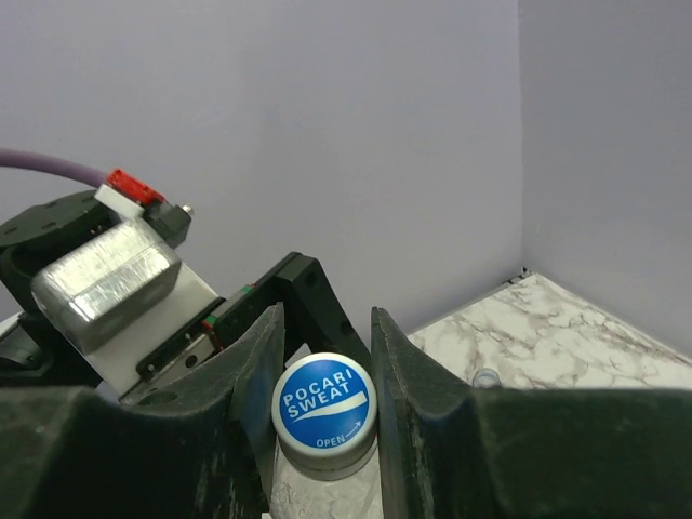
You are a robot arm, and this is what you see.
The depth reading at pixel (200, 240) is 64.3 cm.
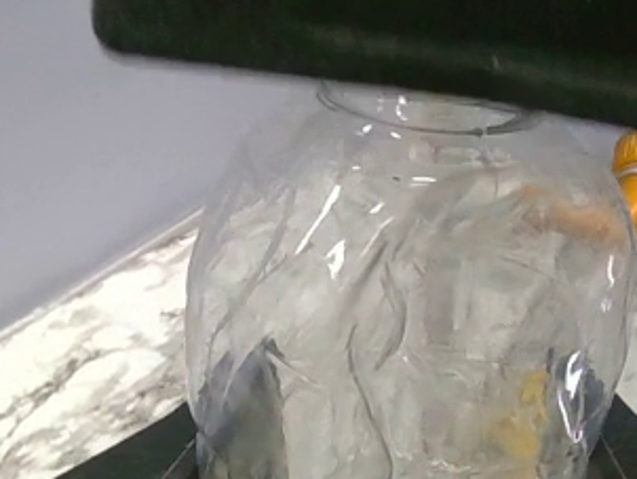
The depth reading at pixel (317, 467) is 8.6 cm.
